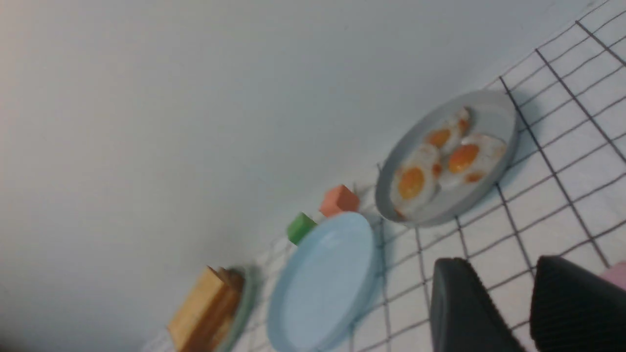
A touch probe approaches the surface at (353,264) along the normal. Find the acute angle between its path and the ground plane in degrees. 89°
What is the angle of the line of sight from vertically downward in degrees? 70°
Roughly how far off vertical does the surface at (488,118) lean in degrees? 81°
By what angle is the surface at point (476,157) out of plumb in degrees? 83°
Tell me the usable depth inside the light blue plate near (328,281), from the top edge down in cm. 1.6cm
